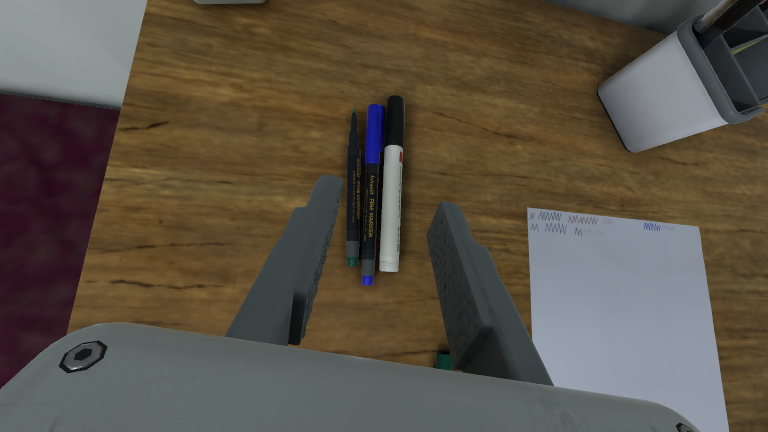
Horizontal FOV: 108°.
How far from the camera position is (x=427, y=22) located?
0.272m

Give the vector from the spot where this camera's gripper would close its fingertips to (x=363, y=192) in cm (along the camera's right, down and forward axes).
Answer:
(-1.8, -1.0, 8.4)

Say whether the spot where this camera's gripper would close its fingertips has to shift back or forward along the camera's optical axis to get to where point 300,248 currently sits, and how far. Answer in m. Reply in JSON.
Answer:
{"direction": "back", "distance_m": 0.065}

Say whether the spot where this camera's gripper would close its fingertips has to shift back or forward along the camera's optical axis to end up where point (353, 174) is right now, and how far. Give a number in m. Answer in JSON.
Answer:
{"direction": "forward", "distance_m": 0.075}

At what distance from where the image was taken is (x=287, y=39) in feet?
0.783

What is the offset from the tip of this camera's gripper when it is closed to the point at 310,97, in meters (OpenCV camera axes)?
(-0.063, -0.089, 0.088)

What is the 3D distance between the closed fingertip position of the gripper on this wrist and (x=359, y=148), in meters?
0.096

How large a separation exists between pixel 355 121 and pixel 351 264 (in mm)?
115

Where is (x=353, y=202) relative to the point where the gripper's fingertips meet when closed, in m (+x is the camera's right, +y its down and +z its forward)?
(-0.025, -0.001, 0.071)

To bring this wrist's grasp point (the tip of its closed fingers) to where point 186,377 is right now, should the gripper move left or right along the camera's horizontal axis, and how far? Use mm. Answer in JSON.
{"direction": "left", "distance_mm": 28}

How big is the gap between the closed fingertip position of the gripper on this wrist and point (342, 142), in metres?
0.108

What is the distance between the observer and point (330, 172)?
227 millimetres

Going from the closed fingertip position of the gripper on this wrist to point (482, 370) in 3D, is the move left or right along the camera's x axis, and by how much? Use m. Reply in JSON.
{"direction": "right", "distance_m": 0.025}

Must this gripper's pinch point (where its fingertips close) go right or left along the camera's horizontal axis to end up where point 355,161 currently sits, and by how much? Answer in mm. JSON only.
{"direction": "left", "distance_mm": 24}

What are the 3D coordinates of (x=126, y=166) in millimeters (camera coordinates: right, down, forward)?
(-180, -35, 197)

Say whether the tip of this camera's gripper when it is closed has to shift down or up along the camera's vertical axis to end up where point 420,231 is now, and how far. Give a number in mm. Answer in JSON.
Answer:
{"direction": "down", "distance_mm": 22}

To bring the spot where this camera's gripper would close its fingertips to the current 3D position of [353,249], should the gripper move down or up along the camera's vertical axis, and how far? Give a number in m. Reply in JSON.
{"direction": "down", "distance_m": 0.034}

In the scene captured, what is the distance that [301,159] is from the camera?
0.735 ft
